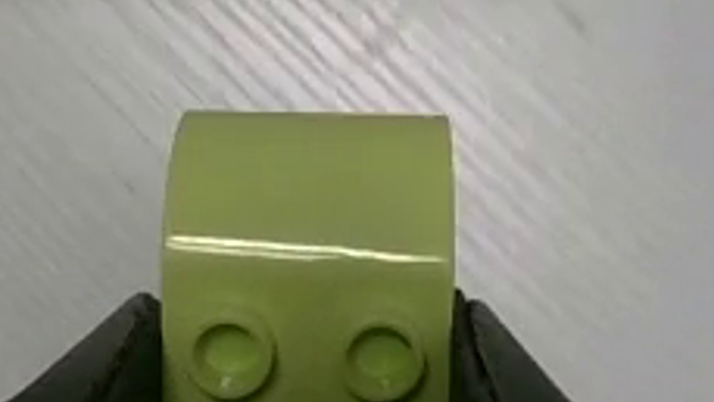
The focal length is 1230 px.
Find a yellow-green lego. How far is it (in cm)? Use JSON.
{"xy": [303, 331], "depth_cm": 12.9}
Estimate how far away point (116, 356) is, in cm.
12.0
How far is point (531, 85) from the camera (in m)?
0.257
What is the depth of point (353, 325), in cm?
12.8
